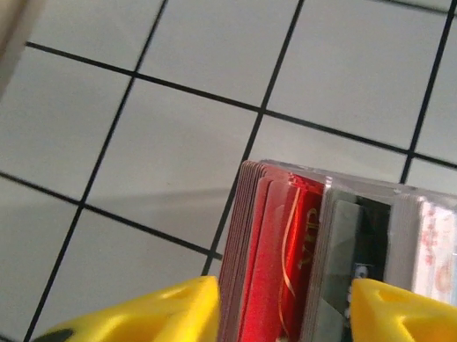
### If this image were spun half a turn, would the gripper appear right of the tiles at <131, 176>?
No.

### Which side of the credit cards at <281, 268> is the inner side, facing the tiles at <131, 176>, in the image, right or left?
Left.

### Would the camera flash's light be stronger by the time it reached the credit cards at <281, 268> than at the tiles at <131, 176>?
Yes.

